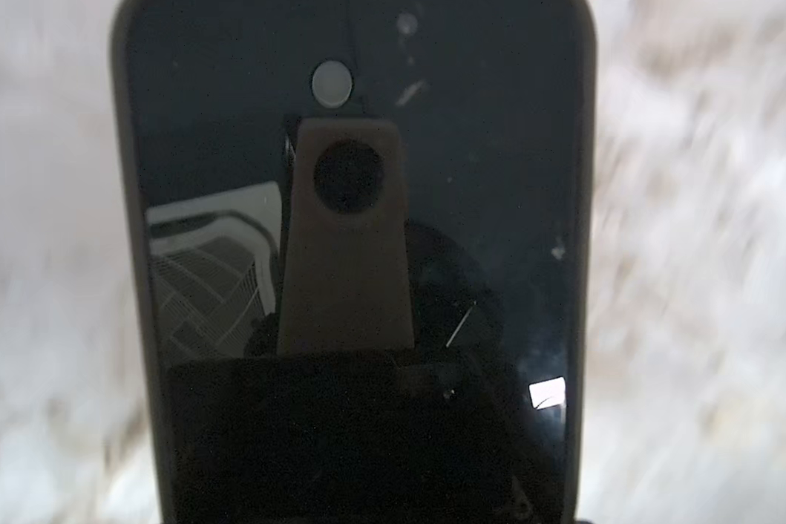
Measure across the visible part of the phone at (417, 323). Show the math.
Physical size ~ 6.6 cm
Endpoints: (141, 325), (583, 322)
Size in the image = sqrt((583 - 141)**2 + (325 - 322)**2) = 442 px
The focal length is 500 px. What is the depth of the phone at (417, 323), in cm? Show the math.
Depth = focal length * physical size / size in the image = 500 * 6.6 / 442 = 7.5 cm
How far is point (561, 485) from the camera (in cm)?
7.8
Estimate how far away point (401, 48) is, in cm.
7.1
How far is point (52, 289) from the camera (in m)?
0.14
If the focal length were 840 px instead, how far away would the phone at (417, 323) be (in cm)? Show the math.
Depth = focal length * physical size / size in the image = 840 * 6.6 / 442 = 12.5 cm
